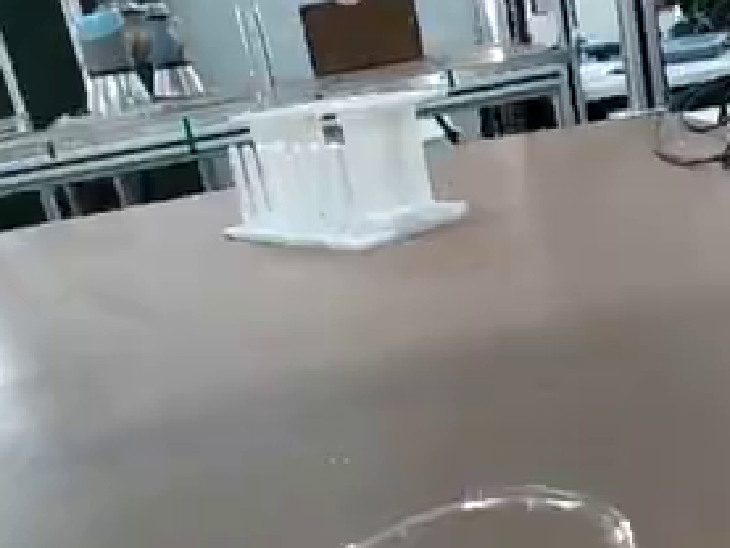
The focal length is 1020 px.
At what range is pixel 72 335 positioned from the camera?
66.3 centimetres

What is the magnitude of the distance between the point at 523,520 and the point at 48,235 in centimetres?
100.8

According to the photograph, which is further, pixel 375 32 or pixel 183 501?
pixel 375 32

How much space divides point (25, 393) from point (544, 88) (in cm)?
151.4

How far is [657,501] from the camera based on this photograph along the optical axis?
27.4 centimetres

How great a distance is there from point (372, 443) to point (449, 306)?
18.3 centimetres

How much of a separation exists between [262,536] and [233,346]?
0.244 meters

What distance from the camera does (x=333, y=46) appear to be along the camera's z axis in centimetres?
313.8

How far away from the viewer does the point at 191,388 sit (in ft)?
1.619

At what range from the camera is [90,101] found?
2787 mm

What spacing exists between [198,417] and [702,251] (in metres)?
0.287

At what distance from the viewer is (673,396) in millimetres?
350

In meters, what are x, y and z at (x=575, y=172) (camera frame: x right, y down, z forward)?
(0.195, -0.093, 0.941)

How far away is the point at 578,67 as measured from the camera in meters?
1.903

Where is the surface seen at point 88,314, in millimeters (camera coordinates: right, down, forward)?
(-179, 30, 719)

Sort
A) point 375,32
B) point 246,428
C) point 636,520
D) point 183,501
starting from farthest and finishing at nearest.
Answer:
1. point 375,32
2. point 246,428
3. point 183,501
4. point 636,520

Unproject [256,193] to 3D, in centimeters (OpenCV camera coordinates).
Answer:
(-8.6, -6.4, 89.5)

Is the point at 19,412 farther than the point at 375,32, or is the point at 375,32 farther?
the point at 375,32

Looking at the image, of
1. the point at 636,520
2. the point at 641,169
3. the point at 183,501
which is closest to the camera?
the point at 636,520

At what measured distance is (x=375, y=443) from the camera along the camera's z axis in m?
0.367

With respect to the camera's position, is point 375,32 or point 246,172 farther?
point 375,32

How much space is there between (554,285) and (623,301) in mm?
62

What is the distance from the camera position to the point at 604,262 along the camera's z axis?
1.872 ft
